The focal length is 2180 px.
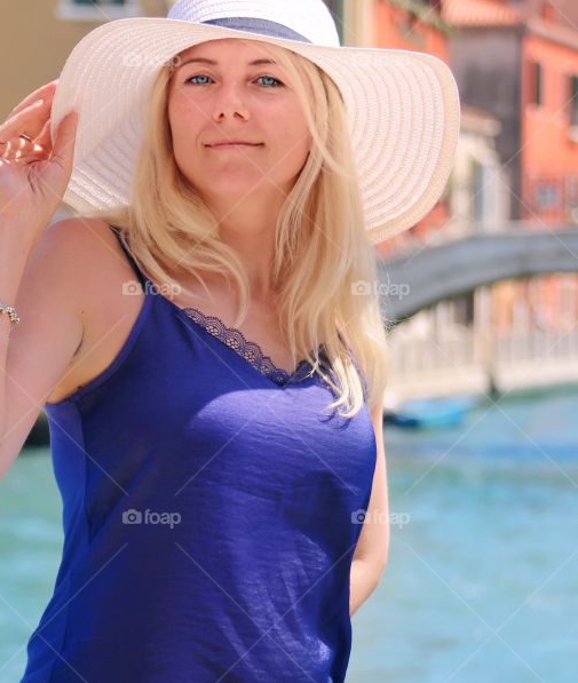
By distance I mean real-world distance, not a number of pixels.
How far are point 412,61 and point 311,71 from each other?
0.13 metres

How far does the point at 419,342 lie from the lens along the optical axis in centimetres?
2316

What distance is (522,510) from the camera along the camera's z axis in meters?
14.3

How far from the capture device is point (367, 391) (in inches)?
63.7

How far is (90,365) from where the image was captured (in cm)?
147

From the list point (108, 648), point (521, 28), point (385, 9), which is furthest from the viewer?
point (521, 28)

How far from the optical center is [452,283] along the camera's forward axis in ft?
66.5

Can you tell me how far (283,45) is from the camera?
5.23 ft

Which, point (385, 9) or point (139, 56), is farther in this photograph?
point (385, 9)

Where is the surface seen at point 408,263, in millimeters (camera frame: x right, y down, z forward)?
(1111, -726, 20376)

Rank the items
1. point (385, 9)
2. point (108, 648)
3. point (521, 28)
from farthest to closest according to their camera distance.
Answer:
point (521, 28)
point (385, 9)
point (108, 648)

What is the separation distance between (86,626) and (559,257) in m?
18.7

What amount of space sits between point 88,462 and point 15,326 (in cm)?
11

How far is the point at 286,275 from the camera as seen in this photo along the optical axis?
163 centimetres

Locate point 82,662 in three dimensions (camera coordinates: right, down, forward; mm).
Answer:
(-138, 216, 1469)

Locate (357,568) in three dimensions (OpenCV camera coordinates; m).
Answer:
(0.05, 0.17, 1.68)

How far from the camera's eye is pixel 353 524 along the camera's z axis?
61.7 inches

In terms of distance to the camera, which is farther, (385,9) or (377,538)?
(385,9)

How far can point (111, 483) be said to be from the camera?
1.47m

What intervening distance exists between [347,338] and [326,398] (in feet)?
0.24

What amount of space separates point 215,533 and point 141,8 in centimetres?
1600

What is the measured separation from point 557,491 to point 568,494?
0.62ft
